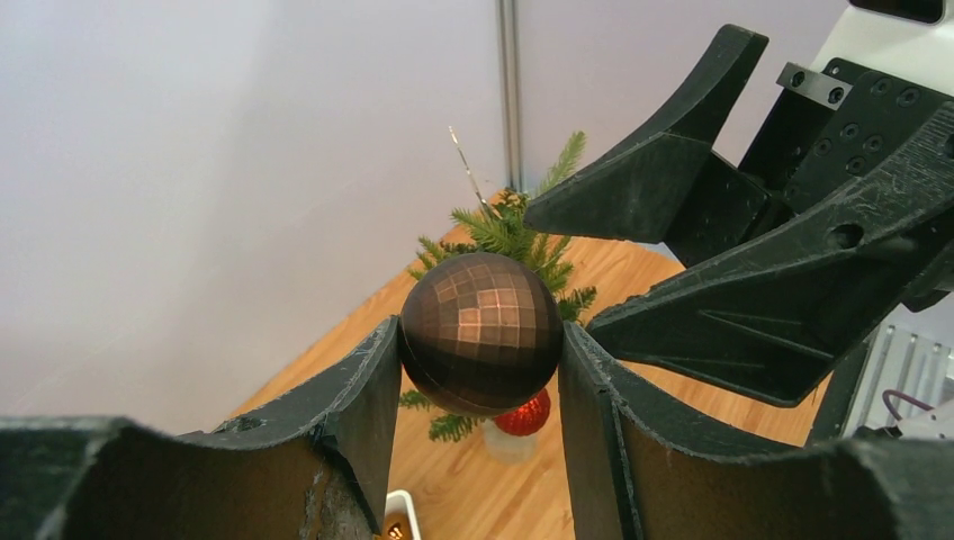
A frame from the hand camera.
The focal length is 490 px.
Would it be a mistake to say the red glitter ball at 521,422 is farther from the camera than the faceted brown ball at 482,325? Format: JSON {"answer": "no"}
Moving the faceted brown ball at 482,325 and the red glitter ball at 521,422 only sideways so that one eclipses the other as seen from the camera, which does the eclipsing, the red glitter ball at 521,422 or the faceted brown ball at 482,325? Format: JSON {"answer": "the faceted brown ball"}
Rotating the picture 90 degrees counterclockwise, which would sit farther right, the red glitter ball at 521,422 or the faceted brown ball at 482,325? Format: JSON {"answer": "the red glitter ball"}
